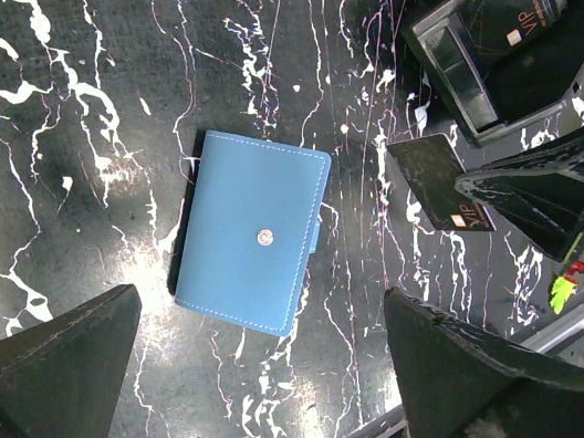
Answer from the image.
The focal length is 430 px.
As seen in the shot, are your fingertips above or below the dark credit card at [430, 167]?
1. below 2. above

1.

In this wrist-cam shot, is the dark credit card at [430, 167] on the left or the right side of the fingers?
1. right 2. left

1.

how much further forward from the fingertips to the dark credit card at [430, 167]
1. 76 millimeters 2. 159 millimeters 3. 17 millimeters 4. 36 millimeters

2.

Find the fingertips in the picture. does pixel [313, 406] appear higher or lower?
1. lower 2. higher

1.

